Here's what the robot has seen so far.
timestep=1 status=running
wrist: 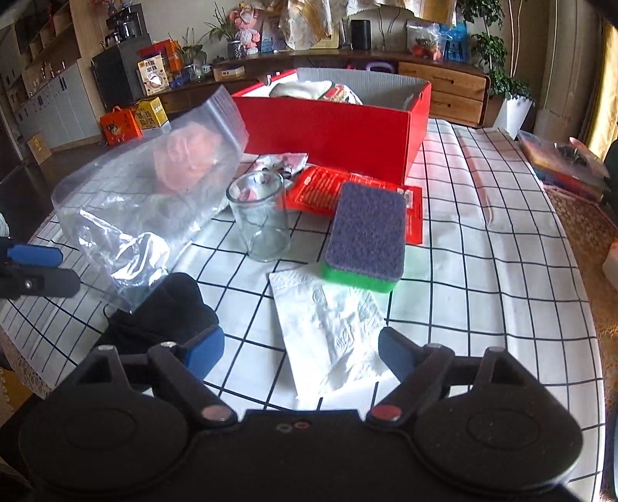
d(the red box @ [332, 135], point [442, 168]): 18 centimeters.
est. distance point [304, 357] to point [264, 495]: 18 centimeters.
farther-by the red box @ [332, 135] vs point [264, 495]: 32 centimeters.
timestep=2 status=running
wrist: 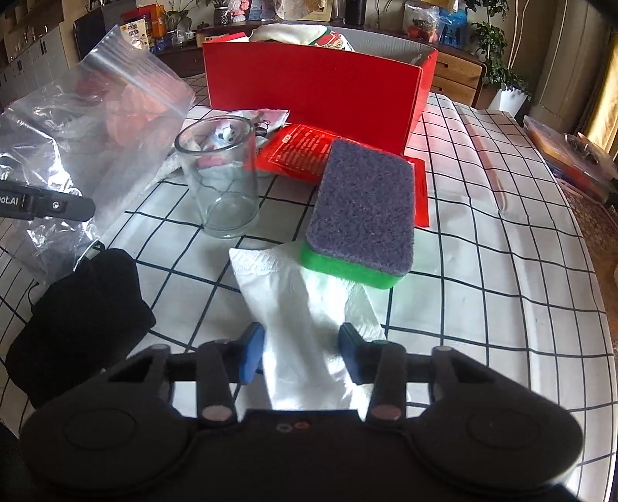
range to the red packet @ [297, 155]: 24 centimeters.
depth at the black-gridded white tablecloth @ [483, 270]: 20 centimeters.
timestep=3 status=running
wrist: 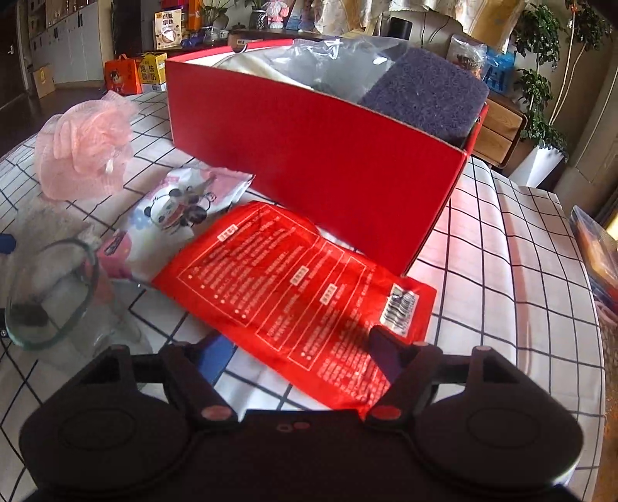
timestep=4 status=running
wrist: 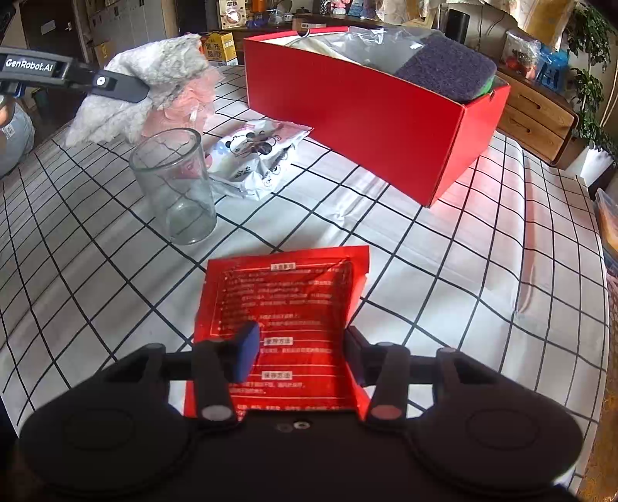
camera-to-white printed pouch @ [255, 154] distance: 25 centimeters.
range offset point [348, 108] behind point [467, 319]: 6 centimeters.
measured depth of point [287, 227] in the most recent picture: 23 centimeters.
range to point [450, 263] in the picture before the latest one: 22 centimeters.
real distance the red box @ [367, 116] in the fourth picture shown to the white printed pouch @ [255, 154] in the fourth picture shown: 11 centimeters.
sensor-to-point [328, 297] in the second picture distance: 17 centimeters.
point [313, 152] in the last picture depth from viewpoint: 29 centimeters.
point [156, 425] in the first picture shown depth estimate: 5 centimeters.
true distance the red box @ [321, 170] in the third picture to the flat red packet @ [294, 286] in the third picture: 8 centimeters.
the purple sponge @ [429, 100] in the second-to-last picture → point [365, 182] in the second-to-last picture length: 7 centimeters.
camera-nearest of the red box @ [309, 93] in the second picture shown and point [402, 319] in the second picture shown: Point [402, 319] in the second picture shown.
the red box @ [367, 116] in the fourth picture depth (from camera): 23 centimeters.
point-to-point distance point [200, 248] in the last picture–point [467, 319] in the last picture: 21 centimeters.
